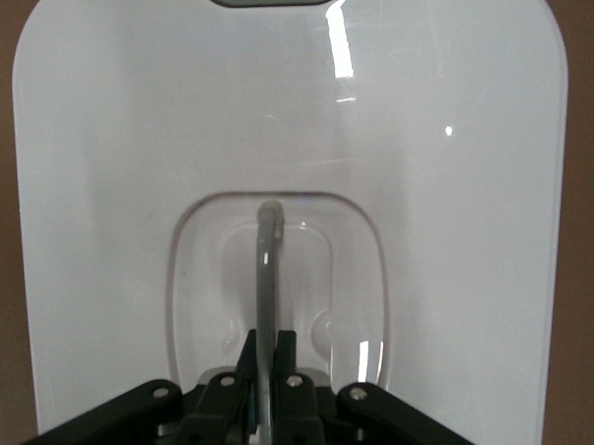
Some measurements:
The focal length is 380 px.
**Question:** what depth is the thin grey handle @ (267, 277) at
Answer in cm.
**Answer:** I'd say 15.2 cm.

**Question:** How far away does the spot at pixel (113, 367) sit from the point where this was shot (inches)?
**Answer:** Roughly 6.7 in.

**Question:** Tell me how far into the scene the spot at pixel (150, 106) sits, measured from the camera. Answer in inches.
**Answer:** That's 6.1 in.

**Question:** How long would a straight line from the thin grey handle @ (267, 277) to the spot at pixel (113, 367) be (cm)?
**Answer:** ~8.4 cm

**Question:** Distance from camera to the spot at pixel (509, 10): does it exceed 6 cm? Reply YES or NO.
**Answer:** YES

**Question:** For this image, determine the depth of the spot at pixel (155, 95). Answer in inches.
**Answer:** Maybe 6.0 in.

